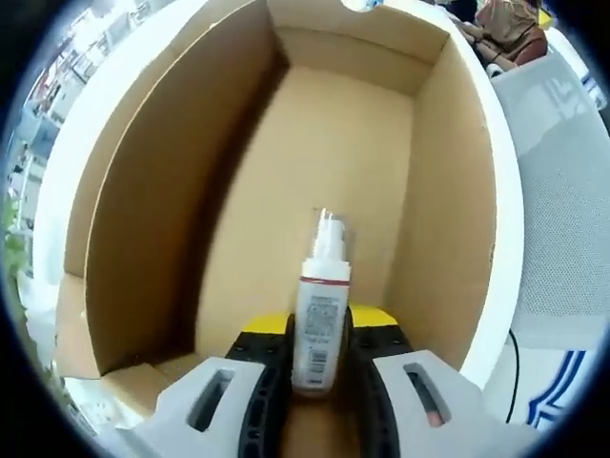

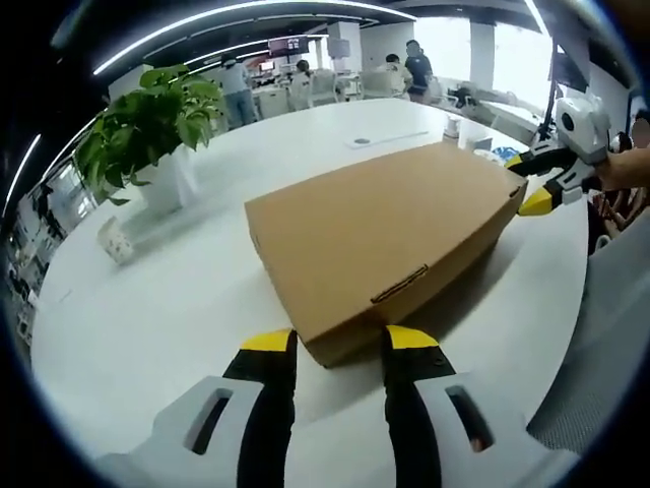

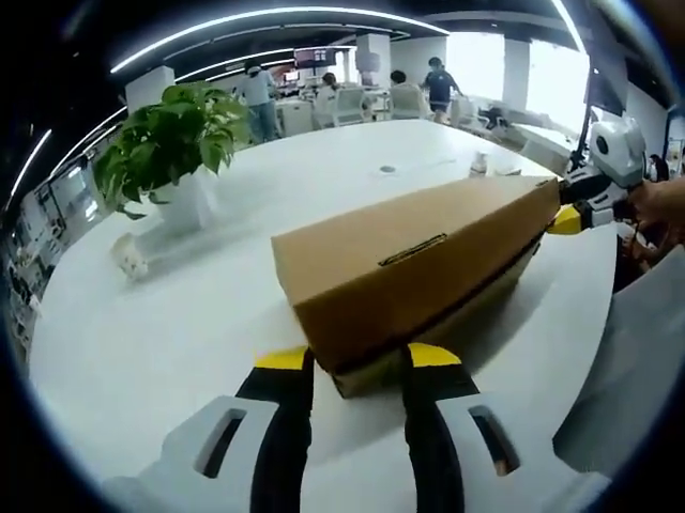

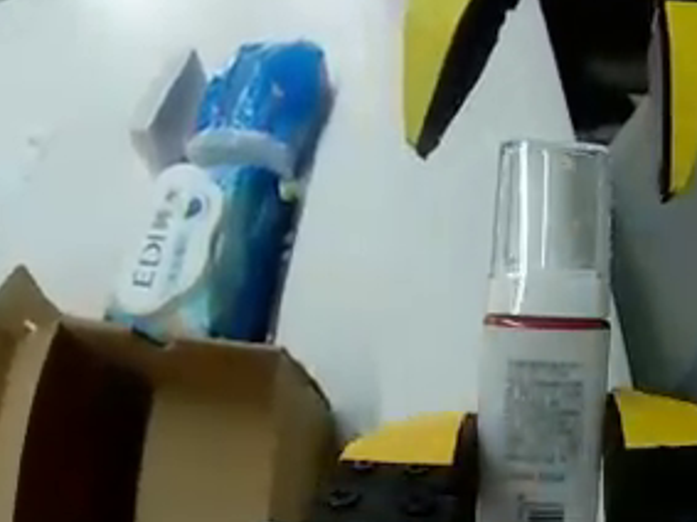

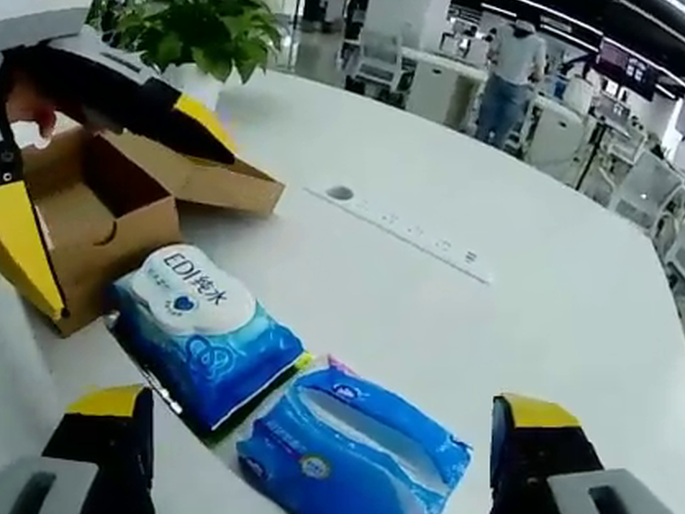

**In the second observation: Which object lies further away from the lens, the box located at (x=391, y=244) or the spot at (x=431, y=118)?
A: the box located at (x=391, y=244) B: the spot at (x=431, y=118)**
B

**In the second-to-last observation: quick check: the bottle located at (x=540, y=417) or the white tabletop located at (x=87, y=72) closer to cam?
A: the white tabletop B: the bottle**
B

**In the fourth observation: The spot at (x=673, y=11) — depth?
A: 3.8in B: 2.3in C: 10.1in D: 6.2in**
A

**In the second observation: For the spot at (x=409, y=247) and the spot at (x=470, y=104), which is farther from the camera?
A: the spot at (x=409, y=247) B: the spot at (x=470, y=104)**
B

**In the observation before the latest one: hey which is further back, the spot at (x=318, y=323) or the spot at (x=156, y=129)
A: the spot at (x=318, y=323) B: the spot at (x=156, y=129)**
B

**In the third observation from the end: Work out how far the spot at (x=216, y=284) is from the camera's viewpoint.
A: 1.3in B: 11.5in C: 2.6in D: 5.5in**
B

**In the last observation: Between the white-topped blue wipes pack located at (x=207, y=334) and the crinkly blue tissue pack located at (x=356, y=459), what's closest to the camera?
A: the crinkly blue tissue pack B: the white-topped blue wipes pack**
A

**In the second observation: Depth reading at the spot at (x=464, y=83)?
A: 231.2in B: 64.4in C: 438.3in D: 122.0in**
D

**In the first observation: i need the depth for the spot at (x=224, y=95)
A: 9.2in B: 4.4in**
B

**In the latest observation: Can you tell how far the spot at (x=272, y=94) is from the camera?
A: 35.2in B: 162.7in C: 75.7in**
A

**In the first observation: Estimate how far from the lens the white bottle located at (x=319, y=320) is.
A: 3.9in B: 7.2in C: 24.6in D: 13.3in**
A

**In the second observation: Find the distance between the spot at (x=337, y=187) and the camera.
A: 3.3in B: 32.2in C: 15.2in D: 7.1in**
D

